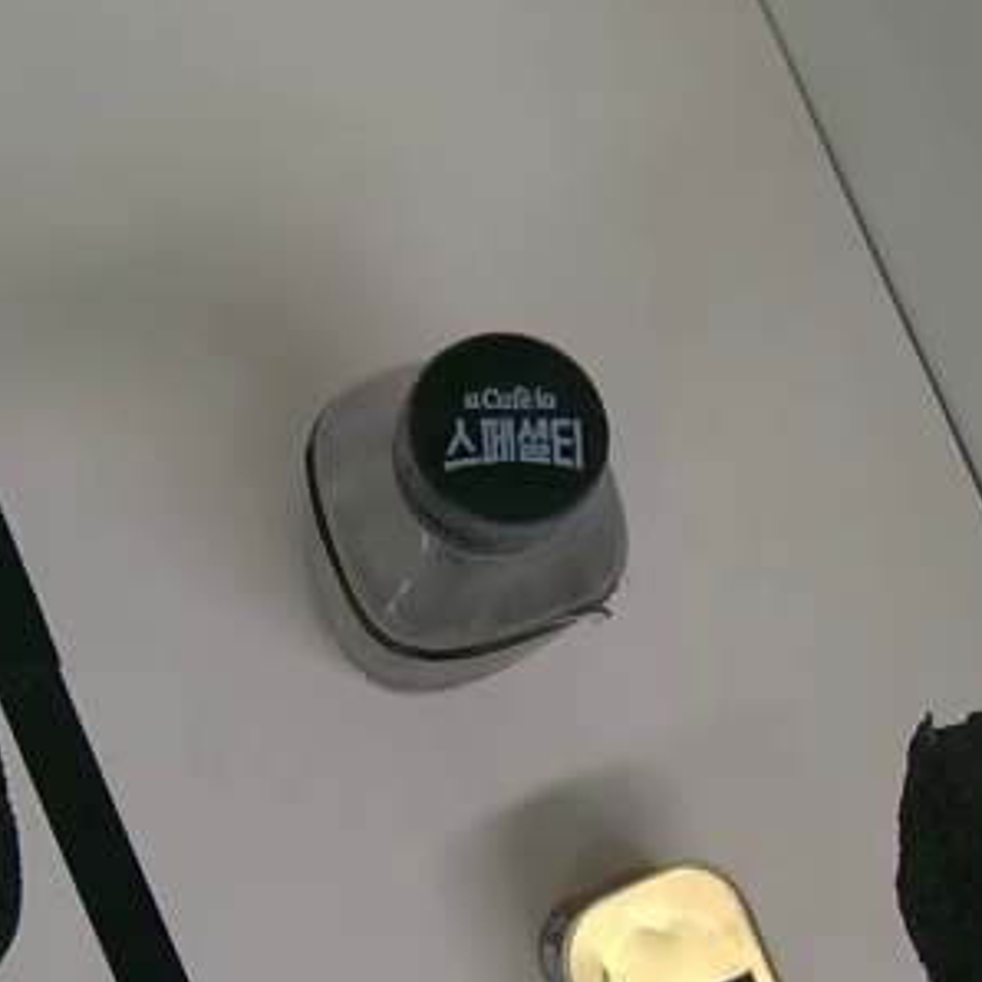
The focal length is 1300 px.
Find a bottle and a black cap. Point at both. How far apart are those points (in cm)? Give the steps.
Bottle: pixel (466, 515), depth ≈ 24.1 cm
Black cap: pixel (502, 439), depth ≈ 24.3 cm
Difference across the image ≈ 1.6 cm
Depth difference = 24.3 − 24.1 = 0.2 cm
Distance = √(difference across the image² + depth difference²) = √(1.6² + 0.2²) = 1.6 cm
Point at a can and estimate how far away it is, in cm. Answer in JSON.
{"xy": [657, 967], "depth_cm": 35.6}
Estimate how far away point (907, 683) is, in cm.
43.3
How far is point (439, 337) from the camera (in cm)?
41.6
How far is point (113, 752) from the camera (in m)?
0.377
